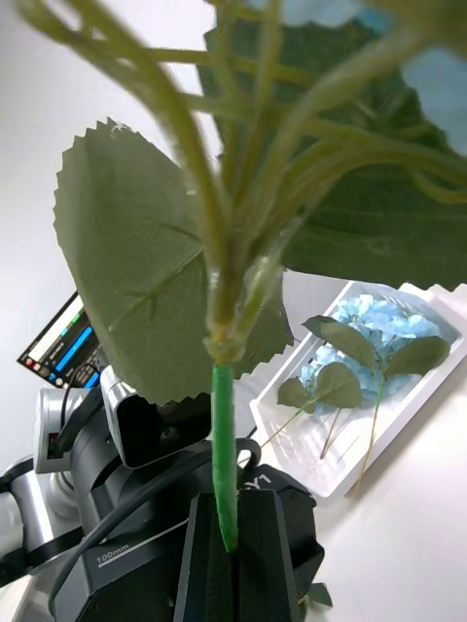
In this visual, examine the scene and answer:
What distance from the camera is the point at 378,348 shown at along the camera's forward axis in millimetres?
615

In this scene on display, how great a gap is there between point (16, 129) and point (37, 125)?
0.377ft

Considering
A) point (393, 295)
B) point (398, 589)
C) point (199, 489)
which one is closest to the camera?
point (199, 489)

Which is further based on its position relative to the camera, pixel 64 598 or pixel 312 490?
pixel 312 490

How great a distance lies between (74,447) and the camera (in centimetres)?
26.4

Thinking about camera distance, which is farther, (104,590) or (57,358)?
(57,358)

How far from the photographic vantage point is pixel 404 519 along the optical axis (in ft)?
1.655

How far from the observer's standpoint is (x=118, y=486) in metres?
0.202

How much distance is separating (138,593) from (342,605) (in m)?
0.482

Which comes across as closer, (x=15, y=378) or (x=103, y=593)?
(x=103, y=593)

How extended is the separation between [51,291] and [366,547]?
6.732 ft

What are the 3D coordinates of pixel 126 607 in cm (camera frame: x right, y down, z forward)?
(-4.2, 12.1, 15.4)

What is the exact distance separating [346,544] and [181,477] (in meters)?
0.481

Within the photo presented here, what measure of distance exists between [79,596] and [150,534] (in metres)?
0.034

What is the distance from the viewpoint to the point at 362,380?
673mm

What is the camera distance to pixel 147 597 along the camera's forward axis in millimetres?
158

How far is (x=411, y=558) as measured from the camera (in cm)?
46.7

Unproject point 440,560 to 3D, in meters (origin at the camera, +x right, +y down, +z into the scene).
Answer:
(0.245, 0.288, 0.438)

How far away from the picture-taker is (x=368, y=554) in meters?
0.518

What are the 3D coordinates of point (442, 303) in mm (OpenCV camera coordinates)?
(315, -13, 560)

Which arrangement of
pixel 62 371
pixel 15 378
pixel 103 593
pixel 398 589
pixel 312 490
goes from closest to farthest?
pixel 103 593 < pixel 398 589 < pixel 312 490 < pixel 62 371 < pixel 15 378

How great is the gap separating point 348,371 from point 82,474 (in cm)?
49.8

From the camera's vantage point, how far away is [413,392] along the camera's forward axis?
1.867 ft
